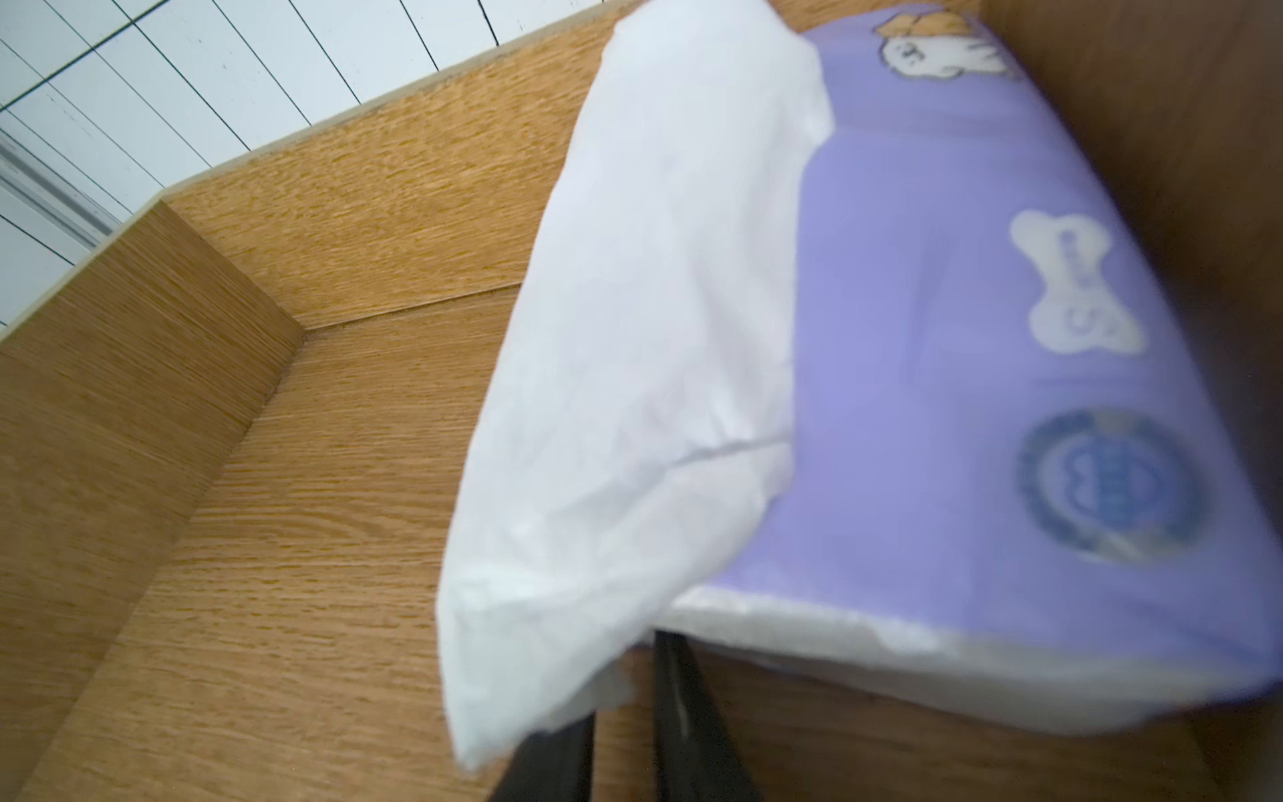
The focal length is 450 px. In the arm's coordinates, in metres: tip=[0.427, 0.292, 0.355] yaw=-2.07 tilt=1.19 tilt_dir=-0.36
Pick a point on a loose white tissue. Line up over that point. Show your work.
Loose white tissue: at (637, 346)
Going straight down, the gripper lands at: (648, 670)
Offset right in the picture ≈ 0.018 m, after correcting for the viewing angle (in raw pixels, the point is left of the landing spot)
Offset up in the picture ≈ 0.036 m
Picture right, in the arm's axes = (cos(yaw), sin(yaw)) = (cos(-2.07), sin(-2.07)) = (-0.479, -0.878)
Picture up, in the arm's axes = (-sin(yaw), cos(yaw)) = (0.878, -0.479)
Move = offset right * picture right + offset up * picture up = 0.018 * (-0.479, -0.878) + 0.036 * (0.878, -0.479) = (0.023, -0.033) m
Goal = tip + move = (0.427, 0.292) + (0.023, -0.033) = (0.450, 0.259) m
Distance to move = sqrt(0.023^2 + (-0.033)^2) = 0.040 m
Already lined up (within 0.02 m)? 0.040 >= 0.02, so no
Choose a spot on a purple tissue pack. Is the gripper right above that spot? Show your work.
Purple tissue pack: at (935, 380)
Going straight down, the gripper lands at: (648, 670)
Offset right in the picture ≈ 0.060 m
Offset up in the picture ≈ 0.021 m
Picture right, in the arm's axes = (cos(yaw), sin(yaw)) = (cos(-2.07), sin(-2.07)) = (-0.479, -0.878)
Picture up, in the arm's axes = (-sin(yaw), cos(yaw)) = (0.878, -0.479)
Move = offset right * picture right + offset up * picture up = 0.060 * (-0.479, -0.878) + 0.021 * (0.878, -0.479) = (-0.010, -0.063) m
Goal = tip + move = (0.427, 0.292) + (-0.010, -0.063) = (0.417, 0.229) m
Distance to move = sqrt((-0.010)^2 + (-0.063)^2) = 0.064 m
Lined up (within 0.02 m)? 0.064 >= 0.02, so no
